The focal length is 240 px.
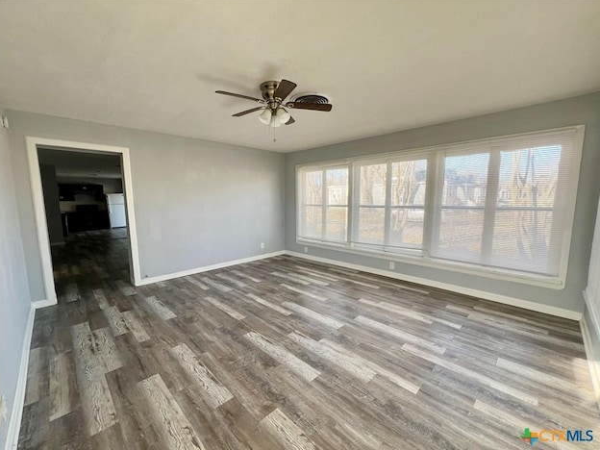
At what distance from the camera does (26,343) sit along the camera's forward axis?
2258 mm

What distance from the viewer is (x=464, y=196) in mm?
3437

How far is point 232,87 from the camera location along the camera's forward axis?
2.37 metres

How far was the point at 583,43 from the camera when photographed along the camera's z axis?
1740 mm

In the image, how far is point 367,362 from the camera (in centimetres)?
210

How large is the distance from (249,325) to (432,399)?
183 cm

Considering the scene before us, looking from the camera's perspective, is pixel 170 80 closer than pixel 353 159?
Yes

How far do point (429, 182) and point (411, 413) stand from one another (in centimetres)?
318

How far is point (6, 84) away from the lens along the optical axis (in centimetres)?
225

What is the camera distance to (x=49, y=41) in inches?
66.1

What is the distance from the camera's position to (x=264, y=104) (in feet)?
8.14

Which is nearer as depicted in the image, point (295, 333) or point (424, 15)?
point (424, 15)

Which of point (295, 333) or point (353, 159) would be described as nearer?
point (295, 333)

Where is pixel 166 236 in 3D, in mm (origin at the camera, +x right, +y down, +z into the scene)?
(-2361, 198, 4264)

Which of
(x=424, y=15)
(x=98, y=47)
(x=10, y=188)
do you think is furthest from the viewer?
(x=10, y=188)

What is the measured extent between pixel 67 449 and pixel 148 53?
8.62 ft

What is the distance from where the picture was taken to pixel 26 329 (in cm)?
243

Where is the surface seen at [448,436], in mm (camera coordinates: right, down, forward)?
(897, 1275, 1443)

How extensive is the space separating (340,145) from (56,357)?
4932 millimetres

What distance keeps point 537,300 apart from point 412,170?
234 cm

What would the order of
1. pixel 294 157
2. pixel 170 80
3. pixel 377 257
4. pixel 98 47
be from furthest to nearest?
pixel 294 157
pixel 377 257
pixel 170 80
pixel 98 47

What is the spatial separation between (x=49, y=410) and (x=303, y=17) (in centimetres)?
307

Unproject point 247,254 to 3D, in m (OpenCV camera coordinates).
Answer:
(-1.19, 0.67, 5.48)
